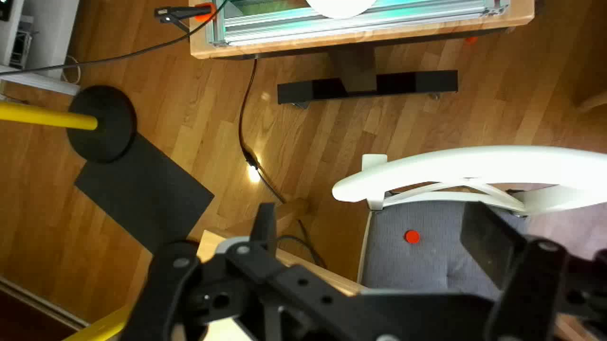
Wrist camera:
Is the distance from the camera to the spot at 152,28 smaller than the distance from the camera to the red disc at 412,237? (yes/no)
No.
